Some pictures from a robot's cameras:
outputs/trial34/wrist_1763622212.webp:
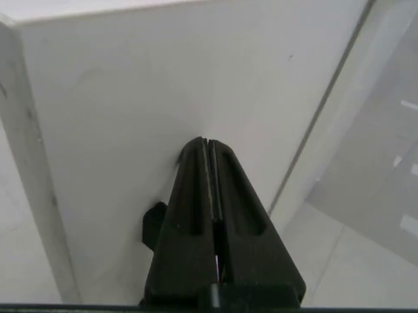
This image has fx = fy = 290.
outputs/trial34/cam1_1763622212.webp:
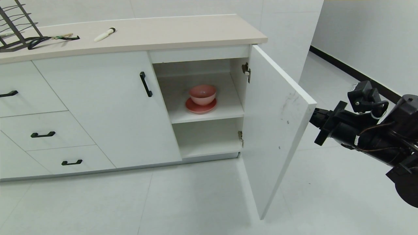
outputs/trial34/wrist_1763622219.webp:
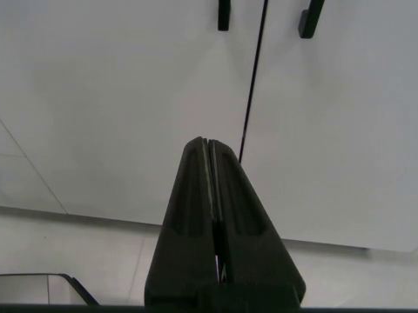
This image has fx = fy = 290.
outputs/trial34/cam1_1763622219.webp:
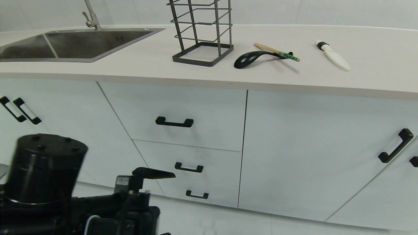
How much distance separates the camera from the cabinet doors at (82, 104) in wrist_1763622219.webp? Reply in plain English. The distance from the camera to the cabinet doors at (82, 104) in wrist_1763622219.webp is 35.2 cm.
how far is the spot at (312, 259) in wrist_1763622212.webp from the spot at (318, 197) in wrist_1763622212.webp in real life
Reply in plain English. Measured in 3D, the distance from the spot at (318, 197) in wrist_1763622212.webp to the spot at (312, 259) in wrist_1763622212.webp is 20.4 cm.
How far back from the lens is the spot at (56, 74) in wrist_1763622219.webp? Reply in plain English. In camera coordinates, the spot at (56, 74) in wrist_1763622219.webp has a depth of 31.7 cm.
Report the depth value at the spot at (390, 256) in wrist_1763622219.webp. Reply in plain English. Seen from the camera, the spot at (390, 256) in wrist_1763622219.webp lies at a depth of 70.5 cm.
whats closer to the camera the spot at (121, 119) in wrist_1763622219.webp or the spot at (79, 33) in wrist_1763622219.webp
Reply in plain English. Comparing how far the spot at (121, 119) in wrist_1763622219.webp and the spot at (79, 33) in wrist_1763622219.webp are from the camera, the nearer is the spot at (79, 33) in wrist_1763622219.webp.
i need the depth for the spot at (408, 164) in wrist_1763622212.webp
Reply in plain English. The z-distance from the camera to the spot at (408, 164) in wrist_1763622212.webp is 79.0 cm.
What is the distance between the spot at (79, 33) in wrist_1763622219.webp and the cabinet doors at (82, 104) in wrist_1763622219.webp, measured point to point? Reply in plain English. The vector from the spot at (79, 33) in wrist_1763622219.webp to the cabinet doors at (82, 104) in wrist_1763622219.webp has a length of 10.3 cm.
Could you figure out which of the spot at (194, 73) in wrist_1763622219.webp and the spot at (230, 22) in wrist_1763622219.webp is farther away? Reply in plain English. Between the spot at (194, 73) in wrist_1763622219.webp and the spot at (230, 22) in wrist_1763622219.webp, the greater distance from the camera belongs to the spot at (194, 73) in wrist_1763622219.webp.
